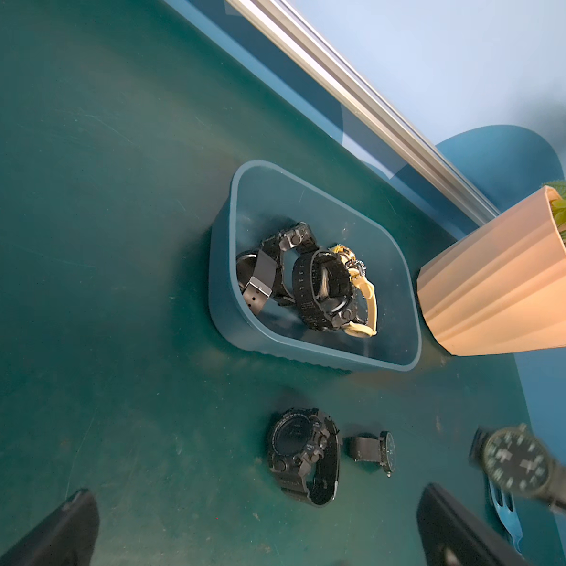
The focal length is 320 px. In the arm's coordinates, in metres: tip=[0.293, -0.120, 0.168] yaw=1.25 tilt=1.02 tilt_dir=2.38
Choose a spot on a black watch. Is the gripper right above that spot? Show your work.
Black watch: at (303, 438)
Spot straight below the gripper: (124, 463)
Gap right in the image: about 0.120 m
Gap up in the image: about 0.015 m
Image right, in the arm's axes = (cos(yaw), sin(yaw)) = (cos(1.25), sin(1.25)) = (0.315, 0.949)
Image up, in the arm's axes = (-sin(yaw), cos(yaw)) = (-0.949, 0.315)
Move = gap right * image right + gap up * image up = 0.120 * (0.315, 0.949) + 0.015 * (-0.949, 0.315) = (0.024, 0.119) m
Goal = tip + move = (0.293, -0.120) + (0.024, 0.119) = (0.317, -0.001) m
Length of the move = sqrt(0.024^2 + 0.119^2) = 0.121 m
Lined up (within 0.02 m)? 0.121 >= 0.02, so no
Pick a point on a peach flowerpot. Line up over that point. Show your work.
Peach flowerpot: at (500, 291)
Spot straight below the gripper: (124, 463)
Gap right in the image: about 0.390 m
Gap up in the image: about 0.175 m
Image right, in the arm's axes = (cos(yaw), sin(yaw)) = (cos(1.25), sin(1.25)) = (0.315, 0.949)
Image up, in the arm's axes = (-sin(yaw), cos(yaw)) = (-0.949, 0.315)
Move = gap right * image right + gap up * image up = 0.390 * (0.315, 0.949) + 0.175 * (-0.949, 0.315) = (-0.043, 0.425) m
Goal = tip + move = (0.293, -0.120) + (-0.043, 0.425) = (0.250, 0.305) m
Length of the move = sqrt((-0.043)^2 + 0.425^2) = 0.427 m
Already lined up (within 0.02 m)? 0.427 >= 0.02, so no
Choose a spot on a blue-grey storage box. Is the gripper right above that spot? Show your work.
Blue-grey storage box: at (271, 199)
Spot straight below the gripper: (124, 463)
Gap right in the image: about 0.093 m
Gap up in the image: about 0.219 m
Image right, in the arm's axes = (cos(yaw), sin(yaw)) = (cos(1.25), sin(1.25)) = (0.315, 0.949)
Image up, in the arm's axes = (-sin(yaw), cos(yaw)) = (-0.949, 0.315)
Move = gap right * image right + gap up * image up = 0.093 * (0.315, 0.949) + 0.219 * (-0.949, 0.315) = (-0.179, 0.157) m
Goal = tip + move = (0.293, -0.120) + (-0.179, 0.157) = (0.114, 0.037) m
Length of the move = sqrt((-0.179)^2 + 0.157^2) = 0.238 m
Lined up (within 0.02 m)? 0.238 >= 0.02, so no
